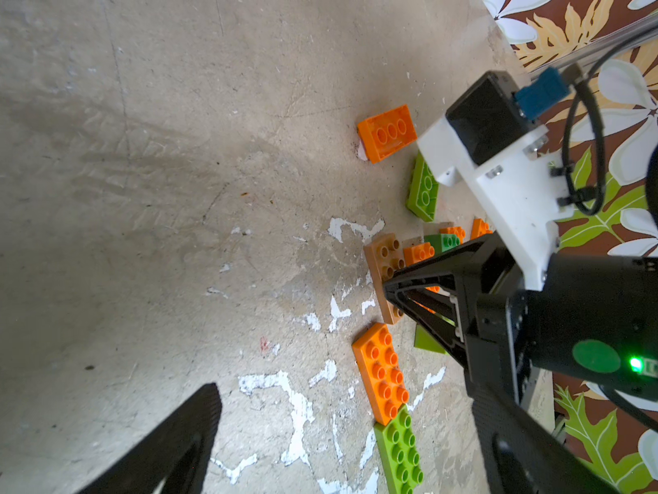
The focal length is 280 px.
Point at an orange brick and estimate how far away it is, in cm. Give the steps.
Pixel: (374, 354)
Edge pixels: (368, 330), (394, 417)
Size in the image = sqrt((394 - 368)^2 + (417 - 330)^2) = 91 px
Physical size ≈ 6.7 cm
Depth = focal length * physical size / size in the image = 280 * 6.7 / 91 = 20.6 cm
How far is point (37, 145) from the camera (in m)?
0.105
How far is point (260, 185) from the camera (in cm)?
16.5
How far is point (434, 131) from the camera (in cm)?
14.2
